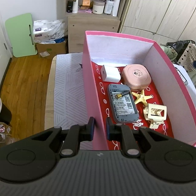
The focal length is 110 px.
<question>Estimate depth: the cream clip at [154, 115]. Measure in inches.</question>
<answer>Maybe 9.5in.</answer>
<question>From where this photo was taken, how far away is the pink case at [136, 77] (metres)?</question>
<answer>0.278m or so.</answer>
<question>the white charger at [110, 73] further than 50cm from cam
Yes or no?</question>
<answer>no</answer>
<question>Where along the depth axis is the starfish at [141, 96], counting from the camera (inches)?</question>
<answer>10.6in, roughly.</answer>
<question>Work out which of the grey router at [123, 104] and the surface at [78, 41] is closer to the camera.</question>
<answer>Pretty sure it's the grey router at [123, 104].</answer>
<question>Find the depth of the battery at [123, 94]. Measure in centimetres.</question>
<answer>I'd say 25.7cm.</answer>
